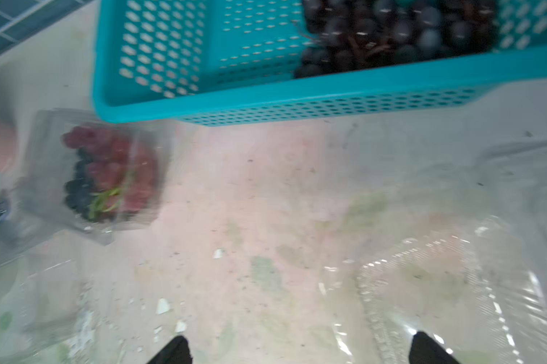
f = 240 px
How much further along its pointing direction must the tool tip go to reach the level of the empty clamshell at pixel x=470, y=299 (inches)? Reply in plain English. 3.2 in ahead.
By how much should the gripper move forward to bring its tips level with the teal basket at pixel x=282, y=89 (inches)? Reply in plain English. Estimated 4.5 in.
Which direction and how far sideways to align the fingertips with the teal basket at pixel x=282, y=89 (inches)? Reply in plain English. It comes to 0.3 in left.
To reach the grapes at pixel x=394, y=30, how far do I go left or right, up or down, forward or back (inches)? Reply in plain English. 3.1 in right, 4.6 in up and 6.6 in forward in the gripper frame.
Find the gripper-frame vertical offset from the pointing axis to the teal basket at pixel x=282, y=89. Give it in inches. Reply in plain English. Approximately 3.1 in up.
Give me the side offset to the empty clamshell at pixel x=470, y=299, measured from the fingertips. Give it in inches. Reply in plain English. It's 5.6 in right.
